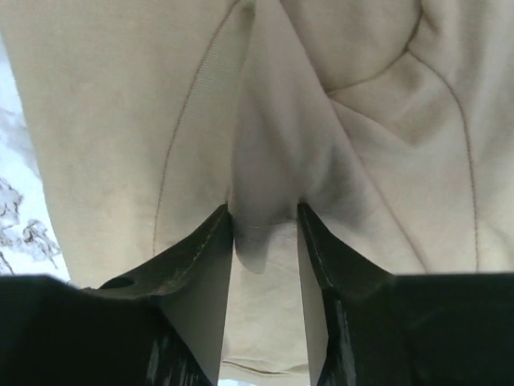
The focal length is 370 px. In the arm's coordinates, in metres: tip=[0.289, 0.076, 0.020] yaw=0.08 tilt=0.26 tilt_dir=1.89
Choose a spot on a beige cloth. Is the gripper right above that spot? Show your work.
Beige cloth: at (385, 81)
Going straight down, the gripper lands at: (264, 212)
Gap right in the image ~ 0.041 m
Gap up in the image ~ 0.056 m
Image right, in the arm's axes = (cos(yaw), sin(yaw)) = (cos(0.08), sin(0.08)) = (0.997, 0.080)
Image up, in the arm's axes = (-sin(yaw), cos(yaw)) = (-0.080, 0.997)
Move = gap right * image right + gap up * image up = 0.041 * (0.997, 0.080) + 0.056 * (-0.080, 0.997) = (0.036, 0.059) m
New position = tip + move = (0.289, 0.076) + (0.036, 0.059) = (0.325, 0.135) m
Length of the move = sqrt(0.036**2 + 0.059**2) = 0.069 m
Lined up (within 0.02 m)? 0.069 >= 0.02, so no
